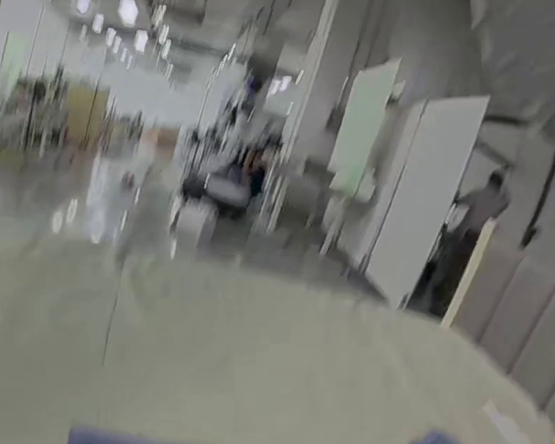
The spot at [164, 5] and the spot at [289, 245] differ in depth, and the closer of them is the spot at [289, 245].
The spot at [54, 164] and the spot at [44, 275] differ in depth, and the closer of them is the spot at [44, 275].
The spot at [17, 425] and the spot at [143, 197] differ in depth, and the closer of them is the spot at [17, 425].
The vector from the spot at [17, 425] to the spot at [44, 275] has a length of 0.39 m.
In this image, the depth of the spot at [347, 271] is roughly 3.96 m.
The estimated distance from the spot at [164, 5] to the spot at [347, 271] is 6.23 m.
